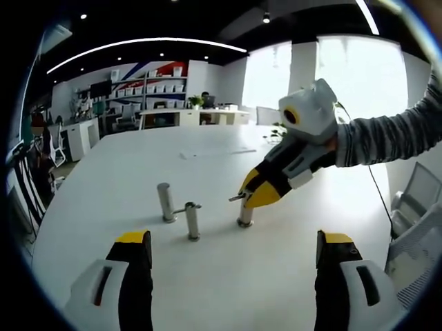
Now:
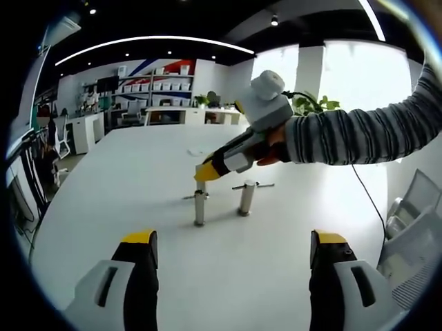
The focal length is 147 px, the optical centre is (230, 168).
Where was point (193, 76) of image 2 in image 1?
[186, 78]
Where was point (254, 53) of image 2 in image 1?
[247, 51]
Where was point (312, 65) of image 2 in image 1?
[306, 61]
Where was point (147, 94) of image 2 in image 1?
[141, 98]
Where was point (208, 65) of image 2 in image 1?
[201, 65]
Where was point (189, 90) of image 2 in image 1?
[183, 92]
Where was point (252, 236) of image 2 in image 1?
[254, 248]
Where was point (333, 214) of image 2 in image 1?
[338, 215]
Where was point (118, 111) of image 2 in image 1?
[112, 116]
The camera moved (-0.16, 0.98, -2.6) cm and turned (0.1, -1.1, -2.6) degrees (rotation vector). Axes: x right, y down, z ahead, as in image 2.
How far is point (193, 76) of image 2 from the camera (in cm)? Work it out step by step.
In image 1: (186, 78)
Lens distortion: too large to triangulate
Estimated depth ≈ 437.1 cm
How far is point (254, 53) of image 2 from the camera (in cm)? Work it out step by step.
In image 1: (247, 51)
Lens distortion: too large to triangulate
Estimated depth ≈ 351.1 cm
